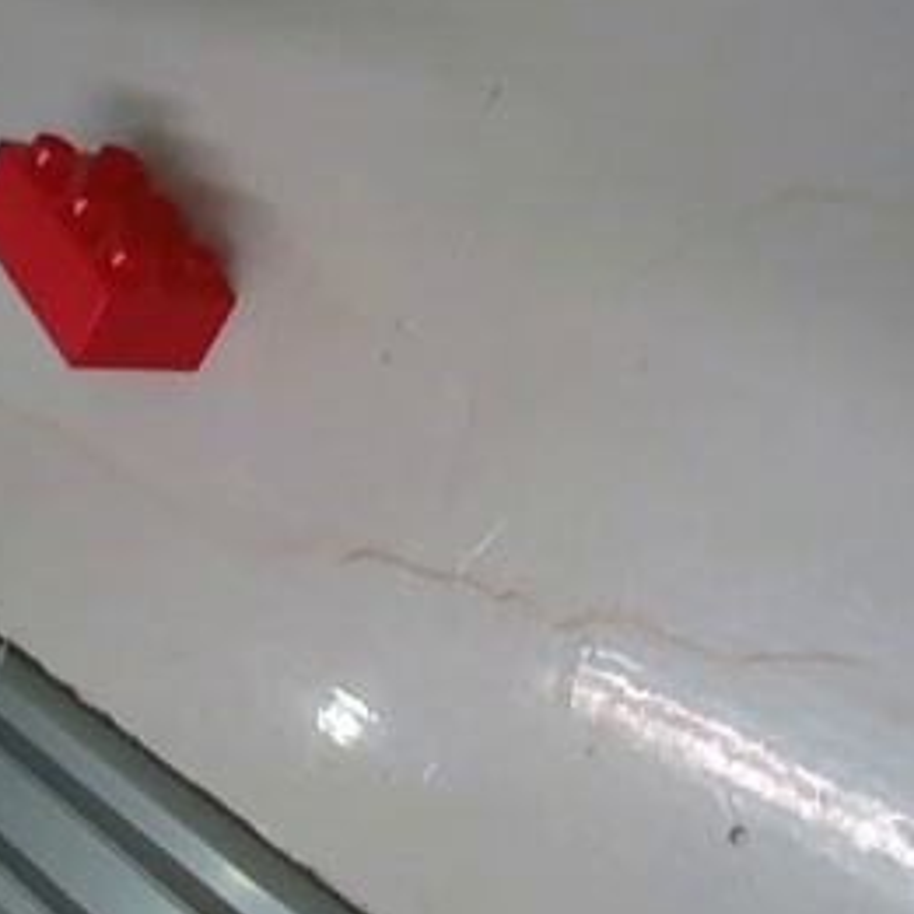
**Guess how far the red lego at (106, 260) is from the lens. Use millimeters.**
~257 millimeters

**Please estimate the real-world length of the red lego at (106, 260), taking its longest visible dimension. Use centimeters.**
~5.7 centimeters

